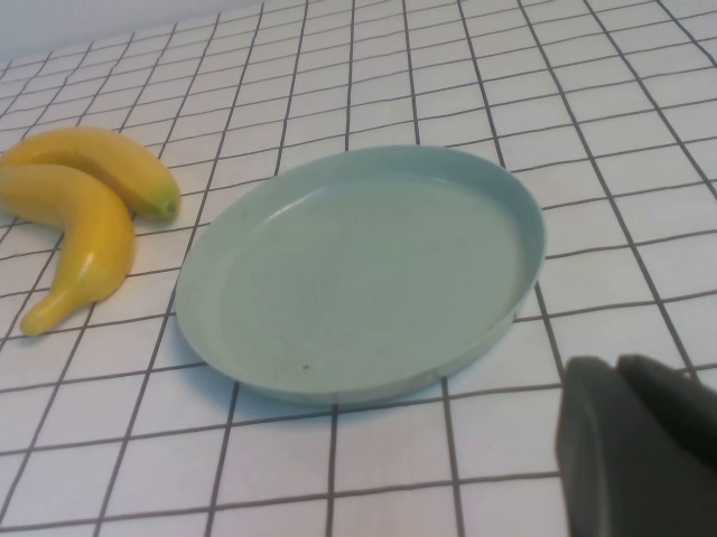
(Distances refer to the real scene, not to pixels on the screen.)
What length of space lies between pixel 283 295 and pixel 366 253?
0.05 metres

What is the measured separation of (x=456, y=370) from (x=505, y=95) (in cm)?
24.2

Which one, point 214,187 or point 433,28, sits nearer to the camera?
point 214,187

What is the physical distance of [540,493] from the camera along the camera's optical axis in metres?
0.24

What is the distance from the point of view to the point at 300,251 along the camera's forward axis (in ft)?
1.20

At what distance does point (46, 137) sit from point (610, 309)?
38.8cm

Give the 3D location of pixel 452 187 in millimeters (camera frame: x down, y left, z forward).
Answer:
(-50, -58, 379)

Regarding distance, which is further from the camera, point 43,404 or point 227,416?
point 43,404

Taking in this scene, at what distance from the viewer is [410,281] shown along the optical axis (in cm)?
33.0

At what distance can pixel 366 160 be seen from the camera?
40.3 centimetres

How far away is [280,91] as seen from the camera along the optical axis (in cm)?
53.5

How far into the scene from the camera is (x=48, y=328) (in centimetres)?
35.3

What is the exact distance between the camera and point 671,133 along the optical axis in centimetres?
38.3

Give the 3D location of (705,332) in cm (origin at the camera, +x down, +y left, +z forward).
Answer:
(2.3, -14.4, 27.5)

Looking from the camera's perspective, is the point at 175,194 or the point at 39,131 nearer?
the point at 175,194

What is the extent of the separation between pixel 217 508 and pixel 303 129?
0.29 meters

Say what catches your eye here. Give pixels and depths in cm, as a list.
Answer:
- bananas (91, 214): 38.5 cm
- blue-green plate (359, 270): 34.5 cm

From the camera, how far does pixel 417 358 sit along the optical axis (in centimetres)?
29.1
